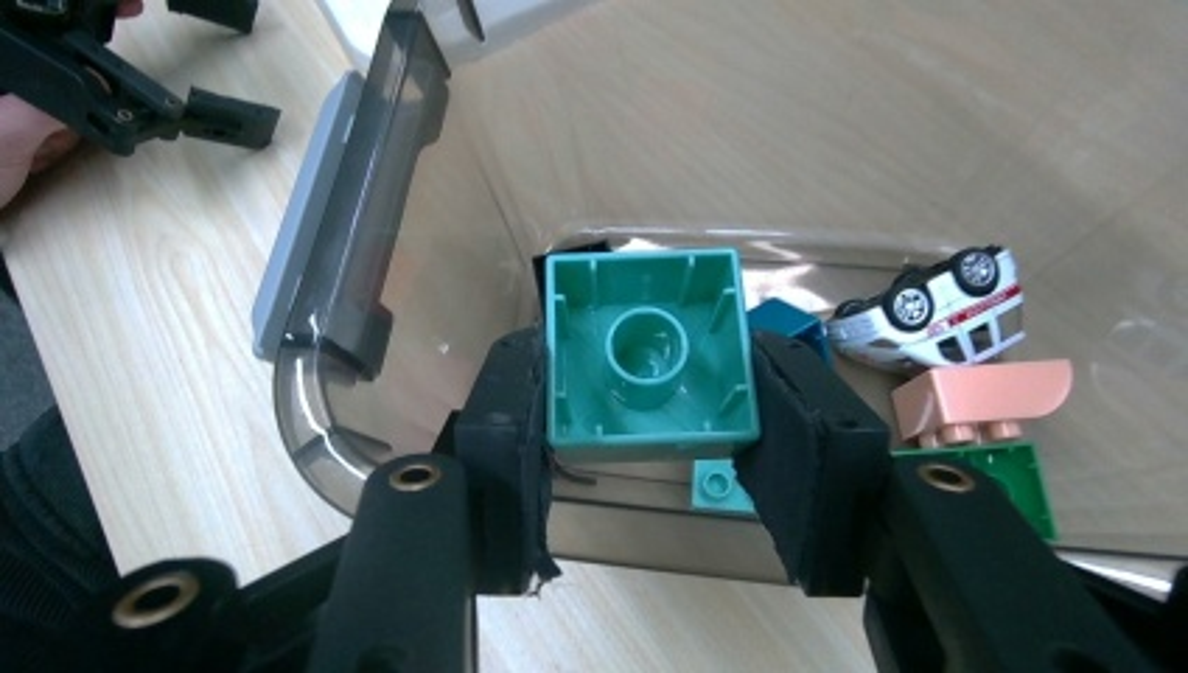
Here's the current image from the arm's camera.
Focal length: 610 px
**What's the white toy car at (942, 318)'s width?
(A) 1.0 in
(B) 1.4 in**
(B)

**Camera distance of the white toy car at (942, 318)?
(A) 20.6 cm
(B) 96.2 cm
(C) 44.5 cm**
(A)

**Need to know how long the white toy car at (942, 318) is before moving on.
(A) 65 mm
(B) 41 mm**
(A)

